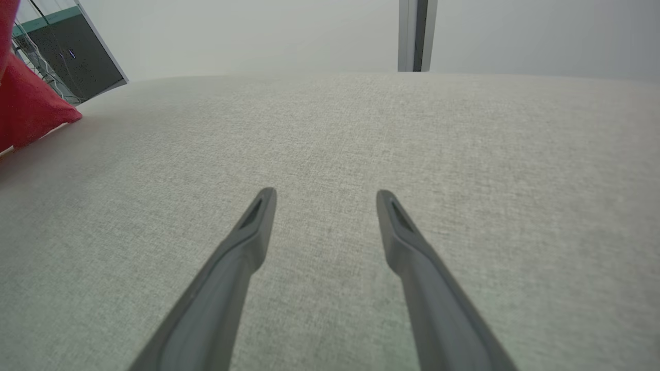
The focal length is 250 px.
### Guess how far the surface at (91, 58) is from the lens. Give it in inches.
The surface at (91, 58) sits about 57 in away.

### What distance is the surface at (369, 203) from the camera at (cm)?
15 cm or so.

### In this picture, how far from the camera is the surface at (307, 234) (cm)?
14 cm, roughly.

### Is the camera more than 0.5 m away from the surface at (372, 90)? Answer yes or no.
no

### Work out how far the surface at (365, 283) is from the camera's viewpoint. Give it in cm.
12 cm.

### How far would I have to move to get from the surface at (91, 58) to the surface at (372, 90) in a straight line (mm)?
Roughly 1990 mm.

